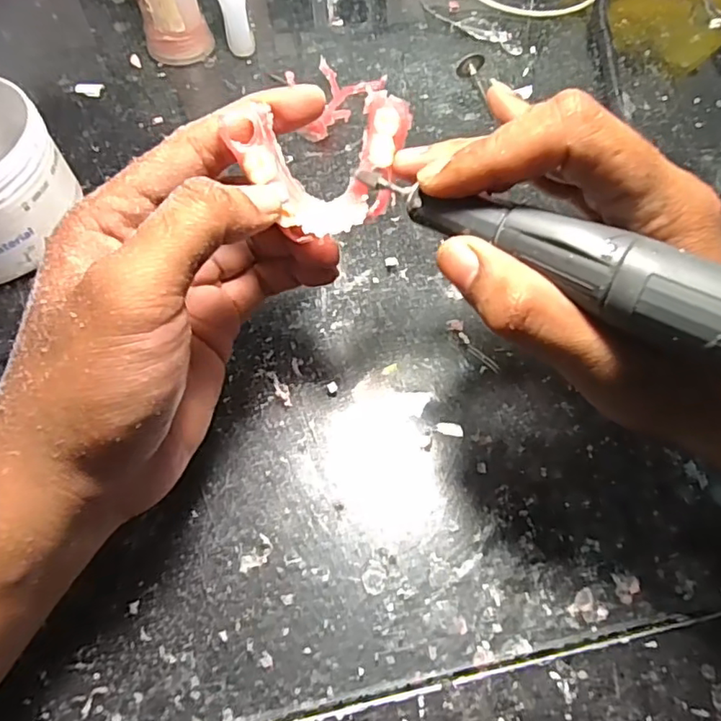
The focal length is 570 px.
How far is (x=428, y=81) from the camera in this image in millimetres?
370

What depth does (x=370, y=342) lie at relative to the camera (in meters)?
0.28

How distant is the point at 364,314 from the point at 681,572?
17.5cm

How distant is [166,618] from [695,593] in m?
0.20

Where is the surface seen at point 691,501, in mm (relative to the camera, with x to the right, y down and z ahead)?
(140, 59, 236)

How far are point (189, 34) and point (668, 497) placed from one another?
387mm

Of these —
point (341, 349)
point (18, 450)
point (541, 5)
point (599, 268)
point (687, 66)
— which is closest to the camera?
point (599, 268)

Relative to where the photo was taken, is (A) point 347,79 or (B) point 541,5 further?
(B) point 541,5

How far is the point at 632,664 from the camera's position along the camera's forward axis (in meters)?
0.21

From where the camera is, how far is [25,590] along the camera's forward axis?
17.9 cm

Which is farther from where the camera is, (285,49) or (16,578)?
(285,49)

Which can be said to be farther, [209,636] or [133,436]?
[209,636]

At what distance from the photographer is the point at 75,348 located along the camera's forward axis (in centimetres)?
16.3

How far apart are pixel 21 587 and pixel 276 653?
8.8 centimetres

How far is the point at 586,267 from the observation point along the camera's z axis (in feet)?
0.49

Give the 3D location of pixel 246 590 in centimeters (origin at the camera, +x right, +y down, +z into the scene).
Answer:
(-4.1, 8.5, 23.1)

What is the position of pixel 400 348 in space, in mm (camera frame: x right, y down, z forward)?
(20, -6, 275)

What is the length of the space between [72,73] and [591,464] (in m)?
0.40

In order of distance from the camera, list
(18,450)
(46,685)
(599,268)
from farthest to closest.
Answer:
1. (46,685)
2. (18,450)
3. (599,268)

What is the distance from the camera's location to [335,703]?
8.50 inches

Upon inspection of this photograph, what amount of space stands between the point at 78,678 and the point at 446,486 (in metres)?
0.15

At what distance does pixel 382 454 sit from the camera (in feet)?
0.84

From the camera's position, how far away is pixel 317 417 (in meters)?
0.26
